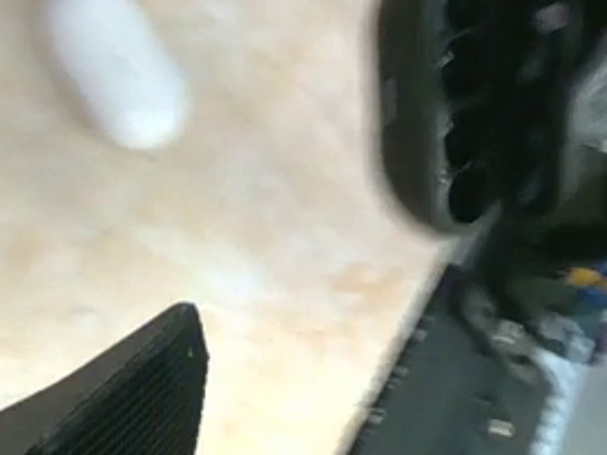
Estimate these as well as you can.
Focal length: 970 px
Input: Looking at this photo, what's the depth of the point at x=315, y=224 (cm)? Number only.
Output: 45.6
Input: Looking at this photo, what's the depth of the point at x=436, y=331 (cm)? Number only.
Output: 50.0
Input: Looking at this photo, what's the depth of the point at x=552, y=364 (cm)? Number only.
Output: 56.0
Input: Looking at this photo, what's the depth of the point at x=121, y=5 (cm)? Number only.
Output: 37.1
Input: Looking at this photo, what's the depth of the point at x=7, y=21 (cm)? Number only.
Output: 36.6
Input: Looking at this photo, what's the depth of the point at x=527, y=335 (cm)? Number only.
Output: 54.2
